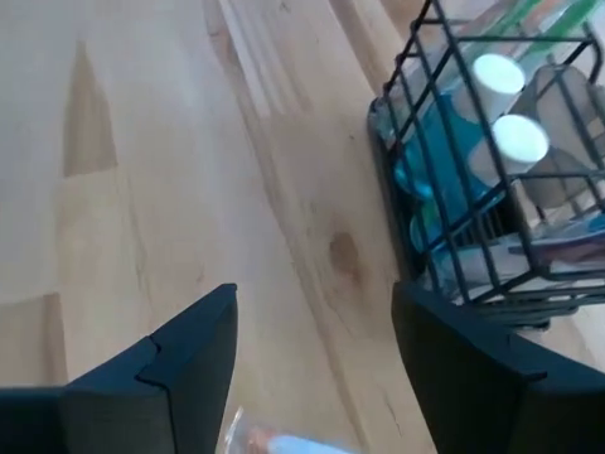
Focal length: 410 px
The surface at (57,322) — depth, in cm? I'd say 20.0 centimetres.
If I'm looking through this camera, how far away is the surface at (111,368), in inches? 2.4 inches from the camera.
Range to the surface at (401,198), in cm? I'd say 24.6 centimetres.
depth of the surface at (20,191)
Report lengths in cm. Maybe 22.6 centimetres.
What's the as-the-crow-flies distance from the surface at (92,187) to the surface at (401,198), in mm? 183 millimetres or so.
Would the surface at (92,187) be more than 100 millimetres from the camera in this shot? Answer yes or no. yes
